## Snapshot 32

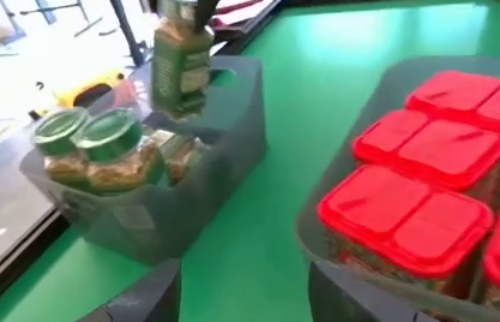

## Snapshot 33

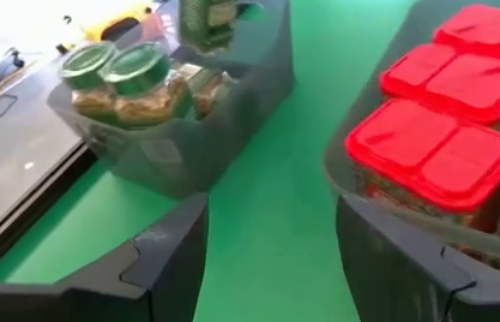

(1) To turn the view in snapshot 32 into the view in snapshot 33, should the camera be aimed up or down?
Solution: Down
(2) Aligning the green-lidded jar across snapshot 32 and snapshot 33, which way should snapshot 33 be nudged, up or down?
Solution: Down
